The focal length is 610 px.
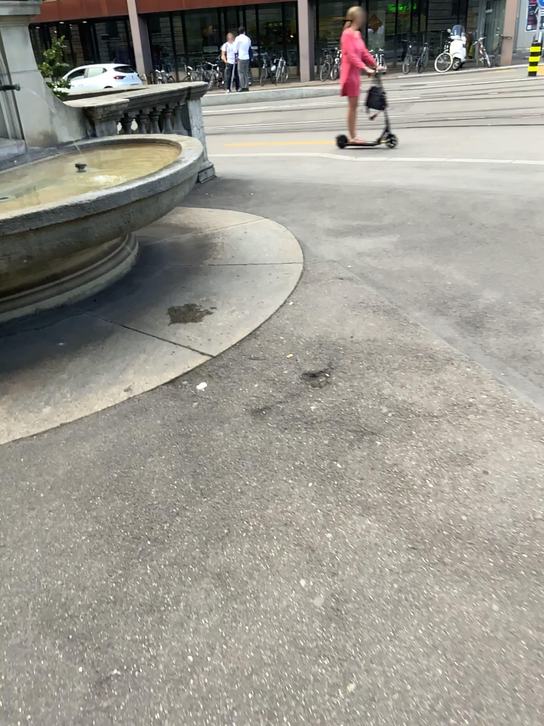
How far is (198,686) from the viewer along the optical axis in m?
1.59

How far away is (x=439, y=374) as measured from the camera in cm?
294

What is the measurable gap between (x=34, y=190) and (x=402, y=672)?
3.73m

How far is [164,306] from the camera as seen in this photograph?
3.87 m

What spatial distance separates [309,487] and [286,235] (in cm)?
306

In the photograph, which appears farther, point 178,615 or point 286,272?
point 286,272

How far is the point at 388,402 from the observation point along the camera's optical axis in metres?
2.75

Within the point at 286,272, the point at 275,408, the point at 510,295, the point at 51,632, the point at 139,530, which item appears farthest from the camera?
the point at 286,272

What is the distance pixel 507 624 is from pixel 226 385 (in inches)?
65.6

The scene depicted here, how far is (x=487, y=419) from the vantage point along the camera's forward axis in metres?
2.57

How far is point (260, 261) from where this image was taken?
4527mm

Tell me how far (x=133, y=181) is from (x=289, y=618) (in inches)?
109

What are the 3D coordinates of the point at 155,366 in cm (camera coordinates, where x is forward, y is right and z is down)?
(319, -60, 6)

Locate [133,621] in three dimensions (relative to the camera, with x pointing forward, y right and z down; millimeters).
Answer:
(1793, -407, 786)

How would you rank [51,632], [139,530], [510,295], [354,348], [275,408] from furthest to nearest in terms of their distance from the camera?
[510,295] → [354,348] → [275,408] → [139,530] → [51,632]

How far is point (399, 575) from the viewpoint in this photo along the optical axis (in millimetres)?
1881

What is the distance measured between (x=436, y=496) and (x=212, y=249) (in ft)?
10.2

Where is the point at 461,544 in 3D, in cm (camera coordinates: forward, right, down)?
(198, 62, 62)

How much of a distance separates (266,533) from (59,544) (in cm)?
71

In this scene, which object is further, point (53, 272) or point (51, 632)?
point (53, 272)

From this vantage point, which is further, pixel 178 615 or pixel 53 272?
pixel 53 272

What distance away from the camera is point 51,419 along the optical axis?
9.09 feet

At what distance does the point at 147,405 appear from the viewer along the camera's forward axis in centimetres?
285
